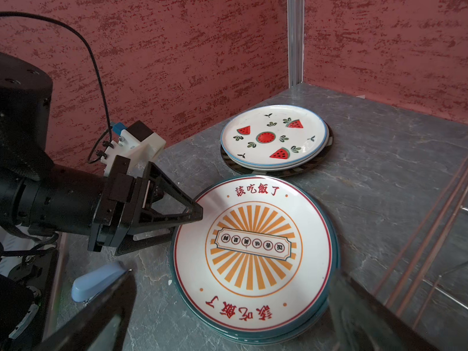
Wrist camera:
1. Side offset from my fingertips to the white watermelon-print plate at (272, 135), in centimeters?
Should be 9.4 centimeters to the right.
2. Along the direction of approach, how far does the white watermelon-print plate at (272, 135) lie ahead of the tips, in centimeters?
Approx. 33.3 centimeters.
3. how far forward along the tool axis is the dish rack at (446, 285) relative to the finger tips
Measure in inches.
Something like 2.6 inches.
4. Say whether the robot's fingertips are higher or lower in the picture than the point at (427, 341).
In the picture, the robot's fingertips appear higher than the point at (427, 341).
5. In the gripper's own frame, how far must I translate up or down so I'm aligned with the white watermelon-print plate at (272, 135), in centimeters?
The gripper should go 3.6 centimeters down.
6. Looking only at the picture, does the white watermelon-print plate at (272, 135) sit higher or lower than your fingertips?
In the picture, the white watermelon-print plate at (272, 135) appears higher than the fingertips.
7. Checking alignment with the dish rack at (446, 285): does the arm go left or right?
I'm going with right.
